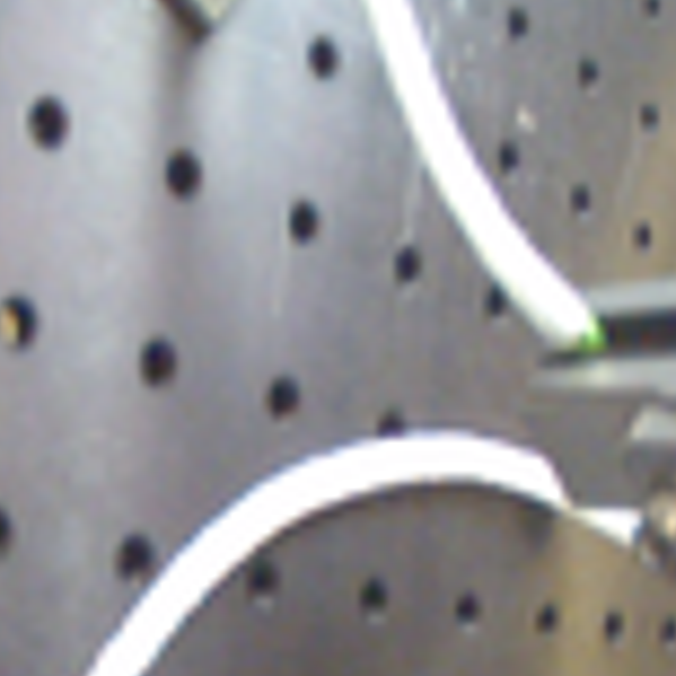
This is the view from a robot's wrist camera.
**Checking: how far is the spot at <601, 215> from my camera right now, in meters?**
Roughly 0.221m

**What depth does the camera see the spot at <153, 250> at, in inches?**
Roughly 6.1in

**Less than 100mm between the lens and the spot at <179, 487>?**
Nope

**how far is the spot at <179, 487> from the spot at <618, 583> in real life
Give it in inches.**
Roughly 4.7in

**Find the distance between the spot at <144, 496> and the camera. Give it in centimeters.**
Roughly 15.2cm

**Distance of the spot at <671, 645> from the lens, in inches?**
Roughly 9.1in

